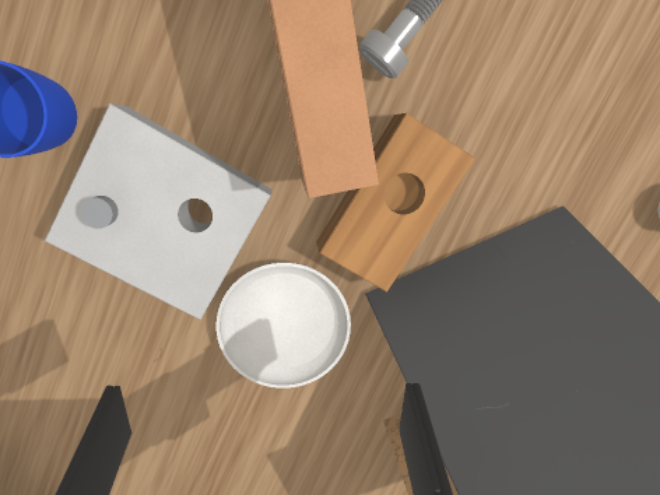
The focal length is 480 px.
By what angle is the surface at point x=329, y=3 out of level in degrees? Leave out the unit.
0
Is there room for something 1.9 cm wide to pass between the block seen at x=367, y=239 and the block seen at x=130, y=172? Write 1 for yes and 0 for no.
1
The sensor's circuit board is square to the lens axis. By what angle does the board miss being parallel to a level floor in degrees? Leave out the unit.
14
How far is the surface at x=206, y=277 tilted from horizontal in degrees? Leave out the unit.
0
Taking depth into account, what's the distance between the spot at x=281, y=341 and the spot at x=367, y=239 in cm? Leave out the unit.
6.5
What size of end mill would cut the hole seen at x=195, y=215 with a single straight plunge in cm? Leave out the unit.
1.3
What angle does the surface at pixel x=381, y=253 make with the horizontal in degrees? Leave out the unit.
0
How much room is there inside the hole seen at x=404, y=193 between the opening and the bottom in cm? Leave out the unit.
0.9
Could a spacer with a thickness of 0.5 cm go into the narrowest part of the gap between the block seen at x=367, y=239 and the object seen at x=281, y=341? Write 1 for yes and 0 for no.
1
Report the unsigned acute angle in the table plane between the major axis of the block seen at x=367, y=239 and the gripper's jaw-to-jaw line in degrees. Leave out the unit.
59
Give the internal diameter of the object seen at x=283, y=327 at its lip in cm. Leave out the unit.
5.6
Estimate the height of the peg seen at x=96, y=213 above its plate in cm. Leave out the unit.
0.6
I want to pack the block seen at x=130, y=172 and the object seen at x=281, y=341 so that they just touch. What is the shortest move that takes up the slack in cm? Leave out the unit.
0.4
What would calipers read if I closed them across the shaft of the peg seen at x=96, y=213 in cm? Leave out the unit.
1.2
